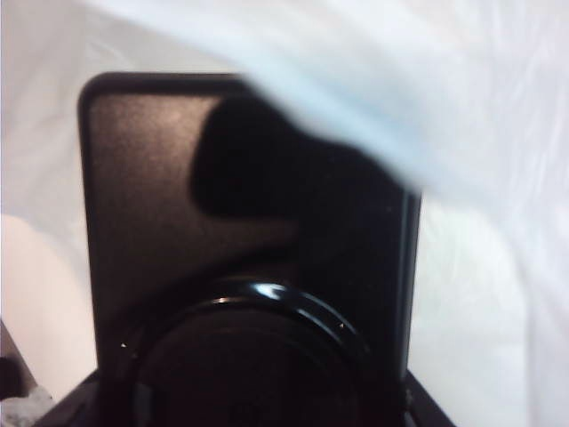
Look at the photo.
Question: Tell me the distance from the viewpoint to the point at 103,354. A rough figure will do.
Answer: Approx. 83 millimetres.

Question: Let me know the depth of the point at 51,28. A rough figure will do.
Answer: Approx. 271 millimetres.

Question: Who is nearer to the camera, the point at 246,396 or the point at 510,256?
Answer: The point at 246,396.

